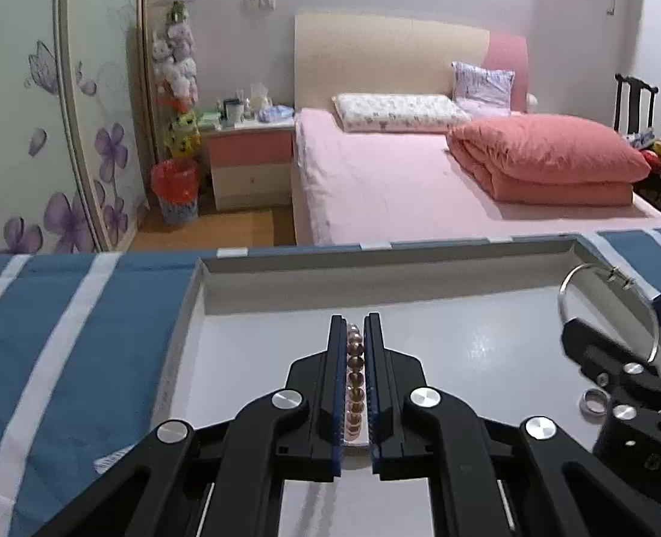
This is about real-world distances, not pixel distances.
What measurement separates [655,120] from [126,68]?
11.483 feet

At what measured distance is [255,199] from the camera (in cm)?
194.0

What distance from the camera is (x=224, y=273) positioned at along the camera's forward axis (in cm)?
27.0

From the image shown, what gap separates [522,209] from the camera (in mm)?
1081

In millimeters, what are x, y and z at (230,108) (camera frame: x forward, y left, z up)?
(1783, 540, 832)

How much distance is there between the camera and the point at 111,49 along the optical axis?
1.30 metres

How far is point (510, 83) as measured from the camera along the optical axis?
1906 mm

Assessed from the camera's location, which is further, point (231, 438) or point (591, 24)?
point (591, 24)

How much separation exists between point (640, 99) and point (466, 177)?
2.01 m

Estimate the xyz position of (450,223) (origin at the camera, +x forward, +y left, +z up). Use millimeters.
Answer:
(1001, -336, 125)

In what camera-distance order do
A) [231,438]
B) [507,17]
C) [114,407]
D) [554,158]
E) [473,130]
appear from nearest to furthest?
[231,438], [114,407], [554,158], [473,130], [507,17]

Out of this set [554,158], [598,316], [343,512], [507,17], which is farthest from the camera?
[507,17]

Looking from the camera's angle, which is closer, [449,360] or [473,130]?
[449,360]

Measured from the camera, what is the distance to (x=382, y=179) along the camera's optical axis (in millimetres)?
1232

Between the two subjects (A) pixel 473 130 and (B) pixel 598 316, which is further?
(A) pixel 473 130

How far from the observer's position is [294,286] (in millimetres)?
276

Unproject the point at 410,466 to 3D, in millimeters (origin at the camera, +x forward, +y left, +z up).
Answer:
(68, -15, -41)

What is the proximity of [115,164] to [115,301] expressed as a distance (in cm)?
160.0

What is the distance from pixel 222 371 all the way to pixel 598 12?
3.19m

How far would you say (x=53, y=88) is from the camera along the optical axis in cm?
94.1

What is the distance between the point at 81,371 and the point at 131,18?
203.3 cm

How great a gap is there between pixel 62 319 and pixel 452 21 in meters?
2.35

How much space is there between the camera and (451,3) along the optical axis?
1712mm
